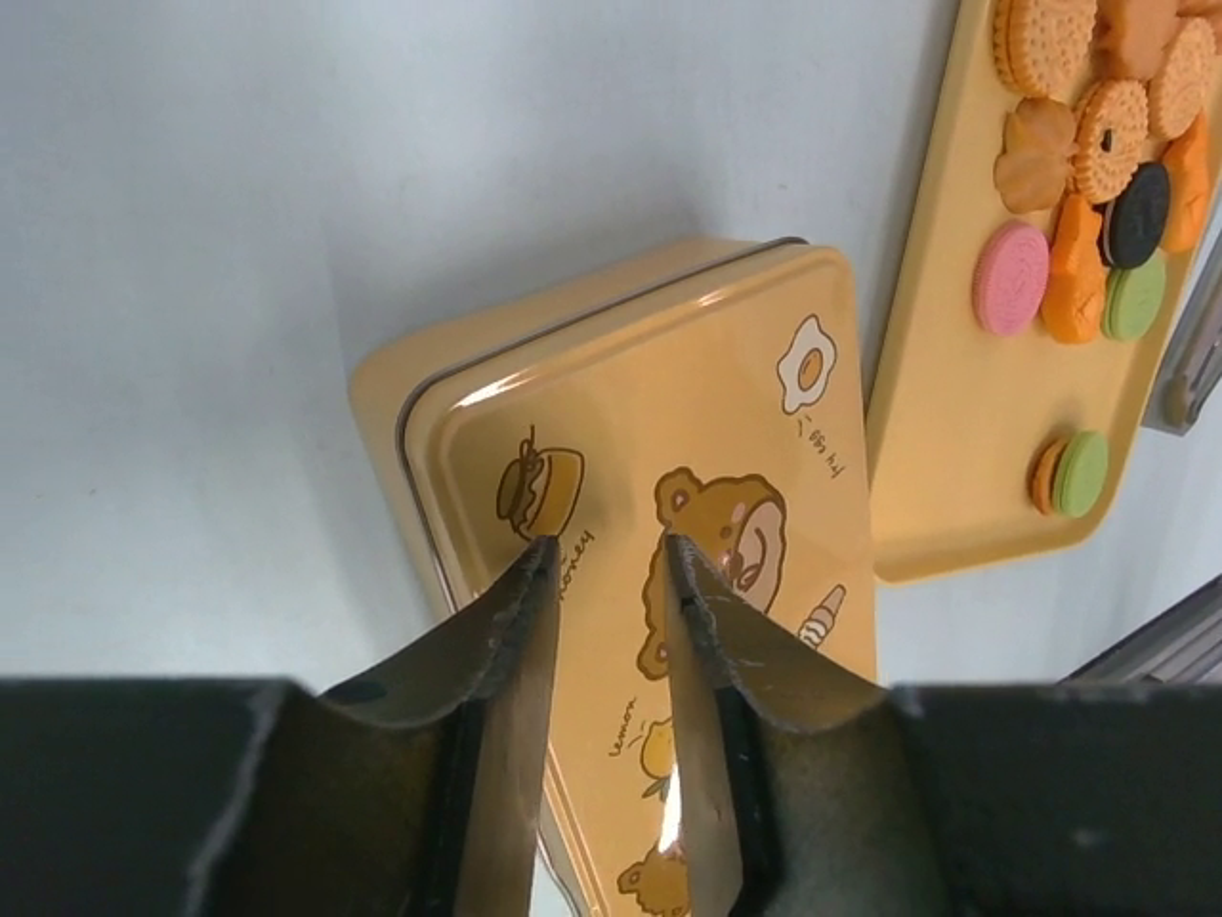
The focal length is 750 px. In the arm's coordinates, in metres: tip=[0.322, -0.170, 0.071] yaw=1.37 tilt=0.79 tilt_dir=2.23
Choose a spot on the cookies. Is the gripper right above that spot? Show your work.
Cookies: at (1096, 144)
Where the gripper would land: (591, 542)
Error right in the picture ≈ 0.260 m
Error up in the picture ≈ 0.092 m
Picture right, in the arm's axes = (cos(yaw), sin(yaw)) = (cos(1.37), sin(1.37)) = (0.199, 0.980)
Picture up, in the arm's axes = (-sin(yaw), cos(yaw)) = (-0.980, 0.199)
Move = error right × picture right + error up × picture up = 0.260 × (0.199, 0.980) + 0.092 × (-0.980, 0.199) = (-0.038, 0.273) m
New position = tip + move = (0.322, -0.170) + (-0.038, 0.273) = (0.284, 0.103) m
Length of the move = √((-0.038)² + 0.273²) = 0.276 m
Lined up (within 0.02 m)? 0.276 ≥ 0.02, so no
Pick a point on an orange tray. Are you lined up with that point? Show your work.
Orange tray: at (936, 440)
Where the gripper would land: (591, 542)
Error right in the picture ≈ 0.202 m
Error up in the picture ≈ -0.024 m, after correcting for the viewing angle (in raw pixels, the point is above the landing spot)
Picture right, in the arm's axes = (cos(yaw), sin(yaw)) = (cos(1.37), sin(1.37)) = (0.199, 0.980)
Picture up, in the arm's axes = (-sin(yaw), cos(yaw)) = (-0.980, 0.199)
Move = error right × picture right + error up × picture up = 0.202 × (0.199, 0.980) + (-0.024) × (-0.980, 0.199) = (0.064, 0.193) m
New position = tip + move = (0.322, -0.170) + (0.064, 0.193) = (0.386, 0.023) m
Length of the move = √(0.064² + 0.193²) = 0.203 m
Lined up (within 0.02 m)? 0.203 ≥ 0.02, so no
